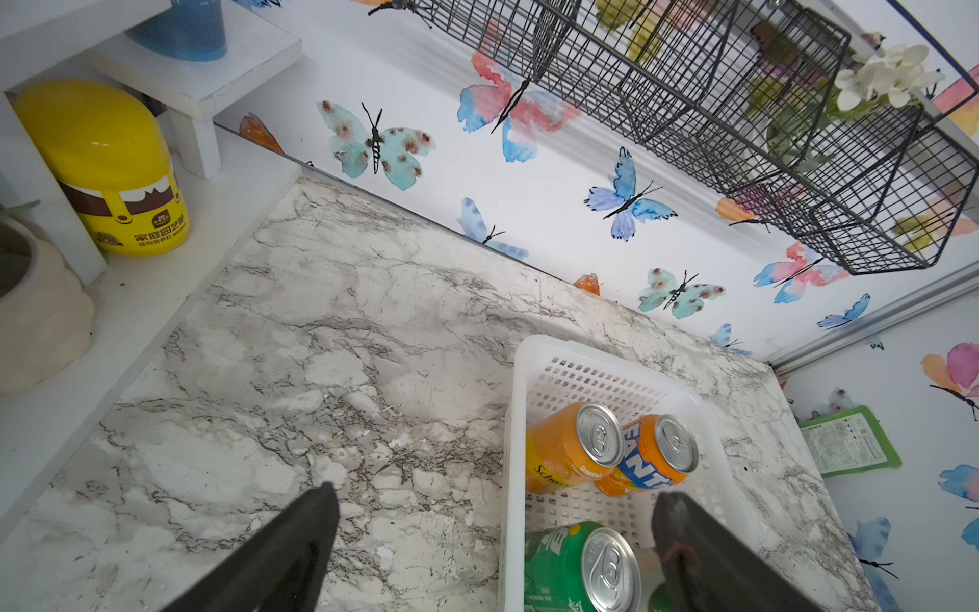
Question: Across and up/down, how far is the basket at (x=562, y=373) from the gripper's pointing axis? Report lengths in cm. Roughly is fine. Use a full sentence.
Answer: The sideways and vertical offset from the gripper's axis to the basket at (x=562, y=373) is 8 cm right and 14 cm down.

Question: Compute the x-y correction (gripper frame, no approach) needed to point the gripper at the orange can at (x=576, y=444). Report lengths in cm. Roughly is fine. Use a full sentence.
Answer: The sideways and vertical offset from the gripper's axis to the orange can at (x=576, y=444) is 7 cm right and 14 cm down.

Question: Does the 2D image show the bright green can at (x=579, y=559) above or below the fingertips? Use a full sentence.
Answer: In the 2D image, the bright green can at (x=579, y=559) is below the fingertips.

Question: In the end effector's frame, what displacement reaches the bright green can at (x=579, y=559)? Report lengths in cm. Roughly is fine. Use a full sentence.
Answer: To bring the fingertips to the bright green can at (x=579, y=559), the gripper must move 6 cm right, 17 cm down and 8 cm forward.

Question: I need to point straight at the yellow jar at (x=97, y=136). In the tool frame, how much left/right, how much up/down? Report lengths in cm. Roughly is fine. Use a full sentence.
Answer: The alignment correction needed for the yellow jar at (x=97, y=136) in the gripper's frame is 28 cm left and 8 cm up.

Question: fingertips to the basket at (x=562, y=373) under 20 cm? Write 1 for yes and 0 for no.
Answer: 0

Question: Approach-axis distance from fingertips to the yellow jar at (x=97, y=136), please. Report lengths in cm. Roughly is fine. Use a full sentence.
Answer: The fingertips would come level with the yellow jar at (x=97, y=136) after a forward move of 21 cm.

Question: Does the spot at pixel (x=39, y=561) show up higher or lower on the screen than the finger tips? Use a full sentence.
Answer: In the image, the spot at pixel (x=39, y=561) appears lower than the finger tips.

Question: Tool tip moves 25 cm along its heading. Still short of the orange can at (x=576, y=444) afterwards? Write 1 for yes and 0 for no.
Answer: 0

